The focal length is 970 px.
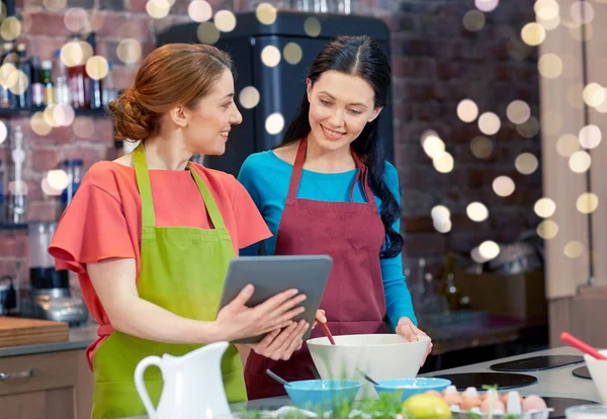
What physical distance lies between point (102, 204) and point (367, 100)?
72 centimetres

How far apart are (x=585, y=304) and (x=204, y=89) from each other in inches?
82.9

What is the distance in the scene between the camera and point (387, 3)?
413 cm

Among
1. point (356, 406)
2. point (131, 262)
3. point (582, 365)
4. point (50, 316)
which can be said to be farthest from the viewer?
point (50, 316)

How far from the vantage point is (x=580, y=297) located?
349cm

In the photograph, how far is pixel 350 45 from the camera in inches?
87.0

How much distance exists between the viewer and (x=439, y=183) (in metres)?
4.27

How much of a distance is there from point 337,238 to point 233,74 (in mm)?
479

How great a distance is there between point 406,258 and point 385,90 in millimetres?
1942

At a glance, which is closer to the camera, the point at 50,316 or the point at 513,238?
the point at 50,316

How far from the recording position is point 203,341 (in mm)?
1624

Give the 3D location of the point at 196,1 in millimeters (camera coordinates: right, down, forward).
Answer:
(-400, -780, 3621)

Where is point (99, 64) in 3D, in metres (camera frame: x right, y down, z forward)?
(-0.71, -0.50, 3.34)

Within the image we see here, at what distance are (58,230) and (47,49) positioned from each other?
1.70 metres

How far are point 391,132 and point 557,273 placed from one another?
789 millimetres

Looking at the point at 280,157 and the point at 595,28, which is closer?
the point at 280,157

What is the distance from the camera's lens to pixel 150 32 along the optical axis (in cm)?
349

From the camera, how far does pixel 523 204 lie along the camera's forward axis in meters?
4.54

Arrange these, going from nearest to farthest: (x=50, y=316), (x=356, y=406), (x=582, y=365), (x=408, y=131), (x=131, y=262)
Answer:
1. (x=356, y=406)
2. (x=131, y=262)
3. (x=582, y=365)
4. (x=50, y=316)
5. (x=408, y=131)

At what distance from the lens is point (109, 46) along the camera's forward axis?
3.39 meters

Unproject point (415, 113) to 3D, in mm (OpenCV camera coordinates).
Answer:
(485, -415, 4191)

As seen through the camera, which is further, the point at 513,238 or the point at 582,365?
the point at 513,238

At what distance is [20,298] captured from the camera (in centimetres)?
319
